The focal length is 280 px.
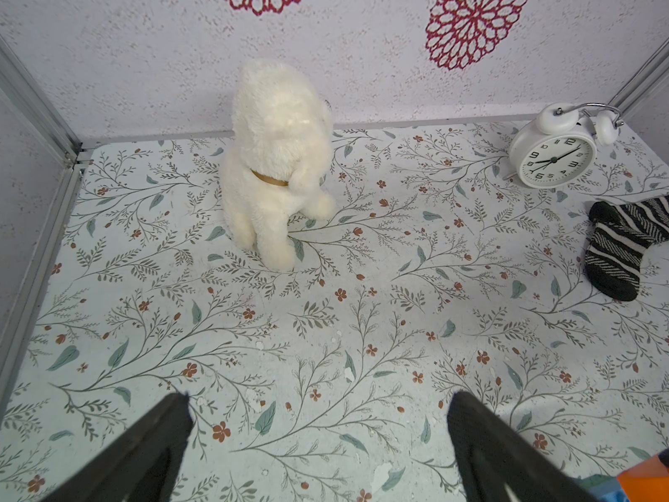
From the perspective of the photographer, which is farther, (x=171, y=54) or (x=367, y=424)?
(x=171, y=54)

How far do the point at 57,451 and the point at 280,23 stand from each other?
572mm

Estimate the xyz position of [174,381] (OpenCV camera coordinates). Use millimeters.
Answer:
(-186, 143, 322)

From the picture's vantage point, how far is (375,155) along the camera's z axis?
52.8 cm

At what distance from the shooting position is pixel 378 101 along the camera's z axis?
0.563 metres

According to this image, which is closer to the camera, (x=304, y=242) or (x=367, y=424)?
(x=367, y=424)

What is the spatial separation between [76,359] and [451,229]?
538 mm

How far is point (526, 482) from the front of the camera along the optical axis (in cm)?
6.3

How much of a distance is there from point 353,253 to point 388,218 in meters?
0.088

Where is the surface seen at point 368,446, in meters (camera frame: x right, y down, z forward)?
(0.037, 0.203, 0.312)

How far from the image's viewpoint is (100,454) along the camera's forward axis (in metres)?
0.066

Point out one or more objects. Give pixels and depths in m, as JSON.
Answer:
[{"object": "white twin-bell alarm clock", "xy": [552, 157], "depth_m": 0.457}, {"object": "striped black sock", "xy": [639, 234], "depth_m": 0.482}, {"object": "white plush dog", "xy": [279, 165], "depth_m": 0.284}]

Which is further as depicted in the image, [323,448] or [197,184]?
[197,184]

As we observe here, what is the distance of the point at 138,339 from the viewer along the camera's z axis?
0.339 meters

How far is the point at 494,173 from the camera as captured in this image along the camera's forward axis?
534 mm

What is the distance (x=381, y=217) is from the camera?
1.514 feet

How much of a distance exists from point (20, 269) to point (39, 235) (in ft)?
0.181

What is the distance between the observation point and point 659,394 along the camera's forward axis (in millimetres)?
371
